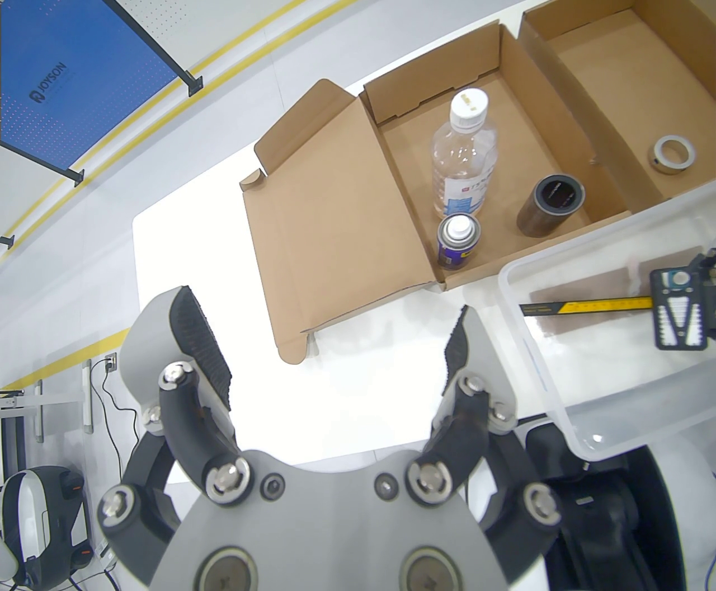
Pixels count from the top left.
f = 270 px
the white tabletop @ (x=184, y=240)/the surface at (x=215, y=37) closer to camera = the white tabletop @ (x=184, y=240)
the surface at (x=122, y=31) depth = 58.1 in
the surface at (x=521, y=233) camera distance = 13.9 in
